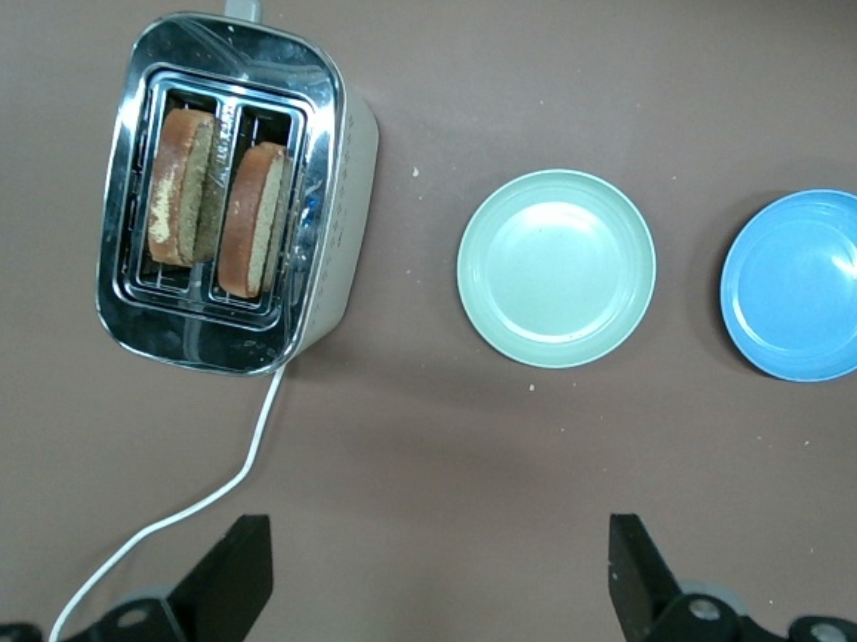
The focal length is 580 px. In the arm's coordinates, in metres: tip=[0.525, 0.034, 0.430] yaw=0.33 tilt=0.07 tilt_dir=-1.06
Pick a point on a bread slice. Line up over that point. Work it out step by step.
Bread slice: at (255, 193)
Spot straight below the gripper: (463, 306)
Error right in the picture ≈ -0.124 m
Error up in the picture ≈ 0.107 m
Picture right, in the arm's axes = (cos(yaw), sin(yaw)) = (cos(0.33), sin(0.33)) = (0.946, 0.324)
Picture up, in the arm's axes = (-sin(yaw), cos(yaw)) = (-0.324, 0.946)
Move = error right * picture right + error up * picture up = -0.124 * (0.946, 0.324) + 0.107 * (-0.324, 0.946) = (-0.152, 0.061) m
Goal = tip + move = (0.525, 0.034) + (-0.152, 0.061) = (0.373, 0.095) m
Distance to move = sqrt((-0.152)^2 + 0.061^2) = 0.164 m
Lined up to begin with (within 0.02 m)? 0.164 >= 0.02, so no
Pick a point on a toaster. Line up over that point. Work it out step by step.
Toaster: at (271, 88)
Spot straight below the gripper: (463, 306)
Error right in the picture ≈ -0.123 m
Error up in the picture ≈ 0.180 m
Picture right, in the arm's axes = (cos(yaw), sin(yaw)) = (cos(0.33), sin(0.33)) = (0.946, 0.324)
Picture up, in the arm's axes = (-sin(yaw), cos(yaw)) = (-0.324, 0.946)
Move = error right * picture right + error up * picture up = -0.123 * (0.946, 0.324) + 0.180 * (-0.324, 0.946) = (-0.175, 0.130) m
Goal = tip + move = (0.525, 0.034) + (-0.175, 0.130) = (0.350, 0.164) m
Distance to move = sqrt((-0.175)^2 + 0.130^2) = 0.218 m
Lined up to begin with (within 0.02 m)? 0.218 >= 0.02, so no
